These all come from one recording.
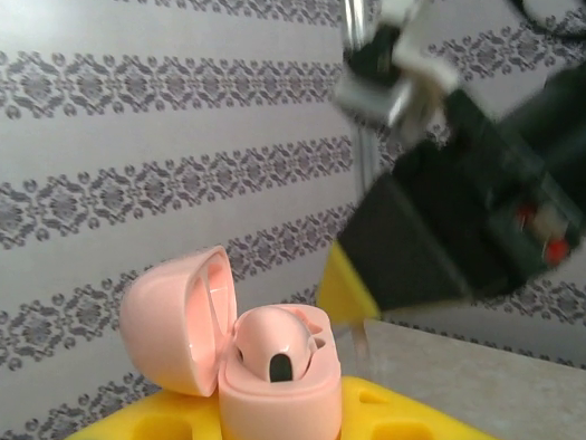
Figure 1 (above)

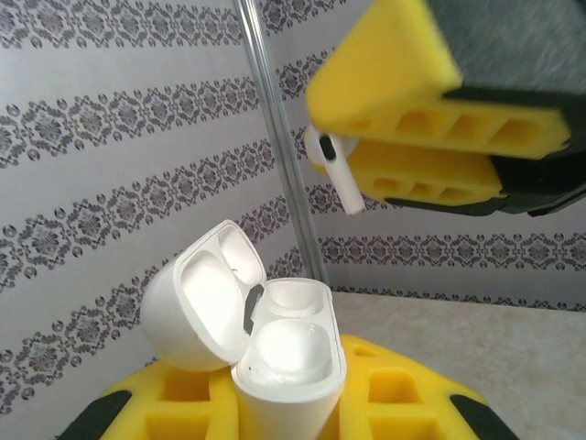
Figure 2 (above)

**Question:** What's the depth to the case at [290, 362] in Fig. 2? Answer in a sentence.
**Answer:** I'd estimate 0.07m.

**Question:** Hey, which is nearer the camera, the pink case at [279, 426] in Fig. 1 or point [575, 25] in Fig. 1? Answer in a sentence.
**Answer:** The pink case at [279, 426] in Fig. 1 sits closer.

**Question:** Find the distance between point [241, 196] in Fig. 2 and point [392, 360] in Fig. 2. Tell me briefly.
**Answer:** About 0.68m apart.

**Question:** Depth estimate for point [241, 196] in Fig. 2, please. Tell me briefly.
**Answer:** Somewhere near 0.74m.

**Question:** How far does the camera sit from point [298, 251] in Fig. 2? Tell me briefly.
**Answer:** About 0.89m.

